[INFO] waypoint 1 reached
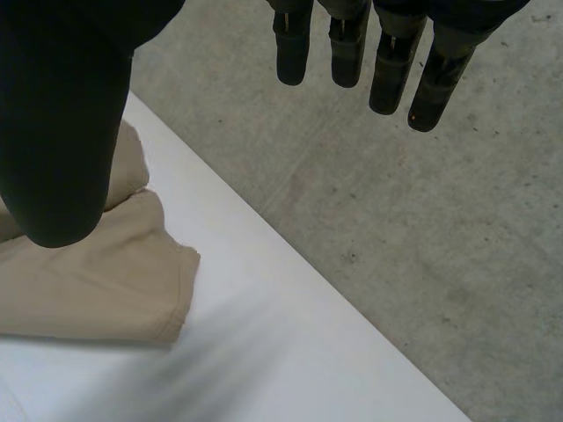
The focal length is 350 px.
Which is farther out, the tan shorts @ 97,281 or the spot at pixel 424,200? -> the spot at pixel 424,200
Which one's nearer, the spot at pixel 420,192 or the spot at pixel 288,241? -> the spot at pixel 420,192
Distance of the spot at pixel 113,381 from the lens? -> about 11.7 inches
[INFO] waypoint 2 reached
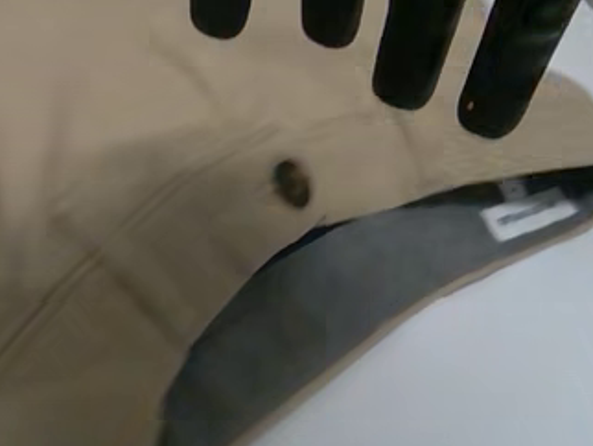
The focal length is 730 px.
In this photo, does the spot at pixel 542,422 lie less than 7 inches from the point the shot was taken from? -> no
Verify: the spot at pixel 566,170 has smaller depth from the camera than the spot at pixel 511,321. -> no
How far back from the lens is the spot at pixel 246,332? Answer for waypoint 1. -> about 17.7 inches
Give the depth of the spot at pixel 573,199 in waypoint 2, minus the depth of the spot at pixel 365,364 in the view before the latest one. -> -3.7 inches
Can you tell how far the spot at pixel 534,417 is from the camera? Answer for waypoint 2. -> about 15.0 inches
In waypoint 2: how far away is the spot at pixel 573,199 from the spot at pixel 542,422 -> about 6.1 inches
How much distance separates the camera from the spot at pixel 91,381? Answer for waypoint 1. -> about 11.4 inches
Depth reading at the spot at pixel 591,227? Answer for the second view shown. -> about 18.5 inches
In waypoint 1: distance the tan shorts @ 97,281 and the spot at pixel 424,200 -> about 21.0 inches
